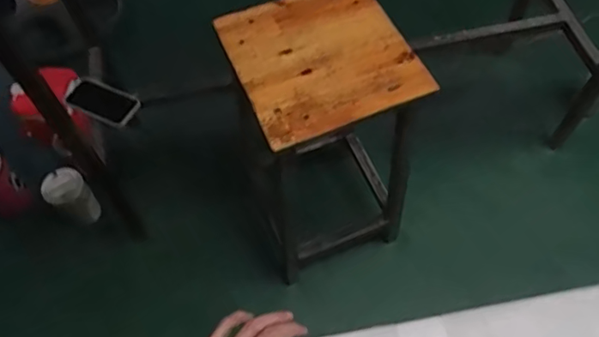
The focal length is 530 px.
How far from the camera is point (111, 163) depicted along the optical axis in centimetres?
139.5

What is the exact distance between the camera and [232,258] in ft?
4.876

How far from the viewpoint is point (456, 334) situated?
49.4cm

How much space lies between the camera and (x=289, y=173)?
138.9cm

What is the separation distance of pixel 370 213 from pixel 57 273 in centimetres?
88.5

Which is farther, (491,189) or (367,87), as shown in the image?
(491,189)

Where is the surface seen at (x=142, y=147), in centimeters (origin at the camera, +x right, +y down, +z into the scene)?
(-39.6, -5.4, 138.3)

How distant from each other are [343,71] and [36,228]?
99.4 centimetres

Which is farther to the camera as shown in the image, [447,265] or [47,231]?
[447,265]

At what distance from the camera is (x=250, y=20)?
95.1cm

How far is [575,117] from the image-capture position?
4.388 ft

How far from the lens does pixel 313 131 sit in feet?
2.727

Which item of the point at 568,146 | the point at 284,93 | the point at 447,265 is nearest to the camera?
the point at 284,93

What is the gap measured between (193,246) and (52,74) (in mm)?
574

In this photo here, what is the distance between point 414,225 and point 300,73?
98.0 cm

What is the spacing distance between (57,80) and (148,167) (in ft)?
1.054

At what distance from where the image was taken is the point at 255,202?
144.9 cm

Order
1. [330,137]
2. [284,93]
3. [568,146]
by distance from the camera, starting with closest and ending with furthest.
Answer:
[284,93], [330,137], [568,146]

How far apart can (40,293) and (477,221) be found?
1.309m

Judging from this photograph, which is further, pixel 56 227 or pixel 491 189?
pixel 491 189

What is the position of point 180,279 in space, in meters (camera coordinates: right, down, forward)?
(-0.321, 0.300, 1.467)

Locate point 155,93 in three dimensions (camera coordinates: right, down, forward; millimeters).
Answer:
(-333, -176, 1269)

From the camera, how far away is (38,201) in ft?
4.617
